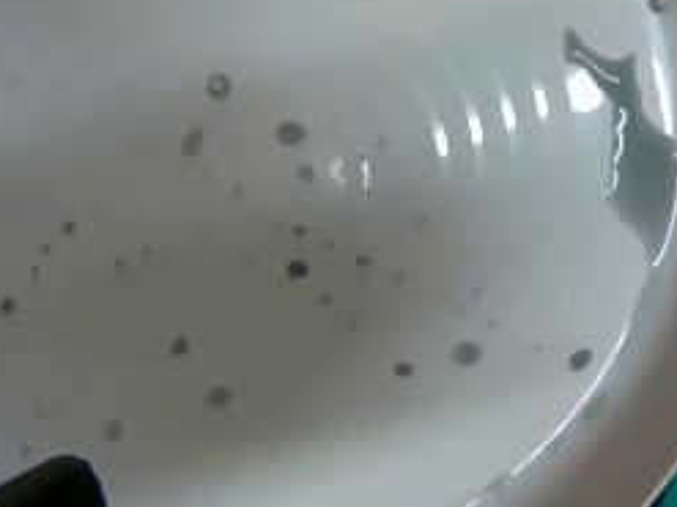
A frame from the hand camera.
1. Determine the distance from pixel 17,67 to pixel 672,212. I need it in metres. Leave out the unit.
0.126
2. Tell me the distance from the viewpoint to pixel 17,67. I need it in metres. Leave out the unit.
0.164
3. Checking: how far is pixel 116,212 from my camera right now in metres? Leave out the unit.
0.173
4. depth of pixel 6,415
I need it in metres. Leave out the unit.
0.178
